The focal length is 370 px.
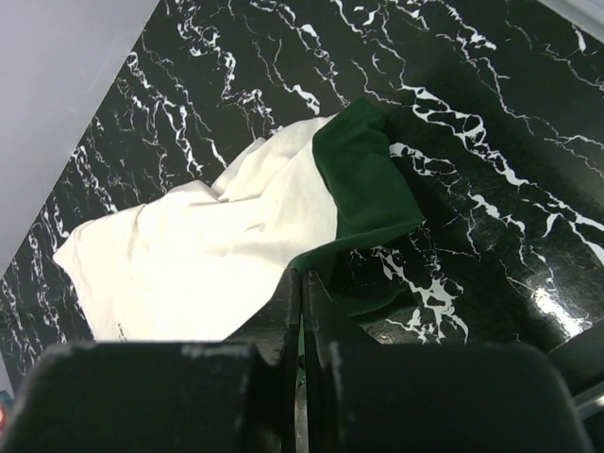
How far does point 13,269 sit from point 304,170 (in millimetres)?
793

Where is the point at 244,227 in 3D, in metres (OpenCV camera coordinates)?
(-0.073, -0.003, 0.446)

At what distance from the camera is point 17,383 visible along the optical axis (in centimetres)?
79.5

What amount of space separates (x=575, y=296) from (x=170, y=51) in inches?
23.96

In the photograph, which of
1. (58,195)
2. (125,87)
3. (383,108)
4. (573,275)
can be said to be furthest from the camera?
(58,195)

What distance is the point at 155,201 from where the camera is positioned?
21.84 inches

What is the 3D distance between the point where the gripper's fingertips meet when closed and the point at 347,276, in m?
0.265

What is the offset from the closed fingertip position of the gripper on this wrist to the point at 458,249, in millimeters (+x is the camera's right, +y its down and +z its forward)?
(147, -1, 202)

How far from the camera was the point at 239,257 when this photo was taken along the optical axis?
0.443 m

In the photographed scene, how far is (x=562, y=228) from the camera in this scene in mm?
310

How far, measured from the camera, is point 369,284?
0.395 meters

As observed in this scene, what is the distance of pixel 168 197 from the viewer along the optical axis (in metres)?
0.509

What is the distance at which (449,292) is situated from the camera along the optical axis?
0.354 m

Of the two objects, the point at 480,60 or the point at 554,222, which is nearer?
the point at 554,222

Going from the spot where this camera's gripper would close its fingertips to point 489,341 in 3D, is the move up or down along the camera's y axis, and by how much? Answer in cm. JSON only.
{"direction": "down", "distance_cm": 8.2}

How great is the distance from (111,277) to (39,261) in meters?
0.268

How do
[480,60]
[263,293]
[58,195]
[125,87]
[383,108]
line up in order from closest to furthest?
[480,60] < [383,108] < [263,293] < [125,87] < [58,195]

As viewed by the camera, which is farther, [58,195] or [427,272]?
[58,195]

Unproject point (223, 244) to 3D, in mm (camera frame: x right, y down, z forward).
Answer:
(-102, 18, 456)

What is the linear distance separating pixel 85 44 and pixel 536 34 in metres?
0.616

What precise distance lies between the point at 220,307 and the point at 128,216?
0.222 m

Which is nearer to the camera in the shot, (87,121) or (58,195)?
(87,121)

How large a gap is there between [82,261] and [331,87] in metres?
0.535

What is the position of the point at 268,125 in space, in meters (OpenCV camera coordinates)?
(-0.047, -0.133, 0.468)

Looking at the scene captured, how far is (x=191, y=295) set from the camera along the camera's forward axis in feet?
1.716

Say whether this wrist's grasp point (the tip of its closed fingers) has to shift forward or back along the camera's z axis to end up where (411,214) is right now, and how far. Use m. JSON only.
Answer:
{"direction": "forward", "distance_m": 0.182}

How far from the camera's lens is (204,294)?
510 mm
